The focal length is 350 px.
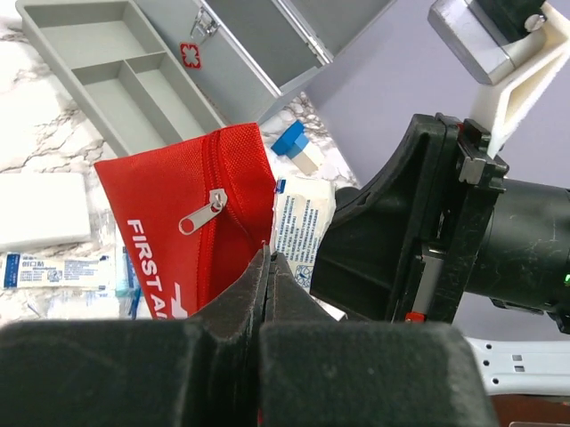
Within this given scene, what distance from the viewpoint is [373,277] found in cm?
17.2

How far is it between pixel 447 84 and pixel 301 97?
10.15 inches

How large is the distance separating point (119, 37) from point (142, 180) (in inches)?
14.67

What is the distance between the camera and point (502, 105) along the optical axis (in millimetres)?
124

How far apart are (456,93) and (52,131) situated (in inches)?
22.67

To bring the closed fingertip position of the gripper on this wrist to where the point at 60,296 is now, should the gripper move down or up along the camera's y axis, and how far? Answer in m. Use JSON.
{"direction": "down", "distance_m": 0.054}

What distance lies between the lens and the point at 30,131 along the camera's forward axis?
35.6 centimetres

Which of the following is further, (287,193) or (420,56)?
(420,56)

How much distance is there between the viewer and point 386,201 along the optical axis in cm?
15.5

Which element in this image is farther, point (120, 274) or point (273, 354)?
point (120, 274)

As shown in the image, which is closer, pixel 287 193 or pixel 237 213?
pixel 287 193

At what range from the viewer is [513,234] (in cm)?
14.0

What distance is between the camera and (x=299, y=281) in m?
0.159

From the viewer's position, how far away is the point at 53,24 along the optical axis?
0.408m

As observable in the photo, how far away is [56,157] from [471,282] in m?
0.396

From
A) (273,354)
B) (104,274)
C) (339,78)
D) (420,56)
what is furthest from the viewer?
(339,78)

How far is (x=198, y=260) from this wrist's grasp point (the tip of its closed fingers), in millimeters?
52

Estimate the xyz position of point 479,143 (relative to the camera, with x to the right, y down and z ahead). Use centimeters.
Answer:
(7.1, -2.8, 12.9)

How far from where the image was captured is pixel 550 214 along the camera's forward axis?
13.9 cm

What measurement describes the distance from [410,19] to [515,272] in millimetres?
562

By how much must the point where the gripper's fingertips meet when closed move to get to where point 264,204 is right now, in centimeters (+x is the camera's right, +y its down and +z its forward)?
(-0.6, -2.6, 2.9)

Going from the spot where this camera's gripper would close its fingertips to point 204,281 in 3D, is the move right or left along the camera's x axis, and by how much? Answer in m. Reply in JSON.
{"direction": "left", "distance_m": 0.037}

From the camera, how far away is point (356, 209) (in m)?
0.164

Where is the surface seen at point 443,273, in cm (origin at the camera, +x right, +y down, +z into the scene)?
(6.4, 2.3, 14.2)

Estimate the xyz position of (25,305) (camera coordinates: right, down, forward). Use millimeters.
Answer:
(-230, 77, 302)

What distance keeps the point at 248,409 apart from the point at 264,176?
4.68 inches

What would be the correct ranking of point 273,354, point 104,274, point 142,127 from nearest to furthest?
point 273,354, point 104,274, point 142,127
